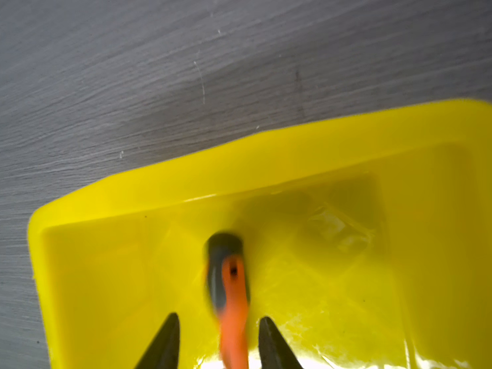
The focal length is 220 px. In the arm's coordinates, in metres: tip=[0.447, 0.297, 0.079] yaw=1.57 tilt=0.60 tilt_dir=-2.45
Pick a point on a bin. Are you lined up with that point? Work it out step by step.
Bin: pixel (293, 151)
Going straight down, the gripper lands at: (255, 279)
Gap right in the image ≈ 0.031 m
Gap up in the image ≈ 0.063 m
Image right, in the arm's axes = (cos(yaw), sin(yaw)) = (cos(1.57), sin(1.57)) = (0.001, 1.000)
Image up, in the arm's axes = (-sin(yaw), cos(yaw)) = (-1.000, 0.001)
Move = gap right × image right + gap up × image up = 0.031 × (0.001, 1.000) + 0.063 × (-1.000, 0.001) = (-0.063, 0.031) m
New position = tip + move = (0.447, 0.297) + (-0.063, 0.031) = (0.384, 0.328) m
Length of the move = √((-0.063)² + 0.031²) = 0.070 m
Lined up (within 0.02 m)? 0.070 ≥ 0.02, so no
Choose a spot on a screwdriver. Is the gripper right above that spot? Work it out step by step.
Screwdriver: pixel (233, 309)
Going straight down, the gripper lands at: (255, 279)
Gap right in the image ≈ -0.007 m
Gap up in the image ≈ -0.011 m
Image right, in the arm's axes = (cos(yaw), sin(yaw)) = (cos(1.57), sin(1.57)) = (0.001, 1.000)
Image up, in the arm's axes = (-sin(yaw), cos(yaw)) = (-1.000, 0.001)
Move = gap right × image right + gap up × image up = -0.007 × (0.001, 1.000) + (-0.011) × (-1.000, 0.001) = (0.011, -0.007) m
New position = tip + move = (0.447, 0.297) + (0.011, -0.007) = (0.458, 0.290) m
Length of the move = √(0.011² + (-0.007)²) = 0.013 m
Lined up (within 0.02 m)? 0.013 < 0.02, so yes
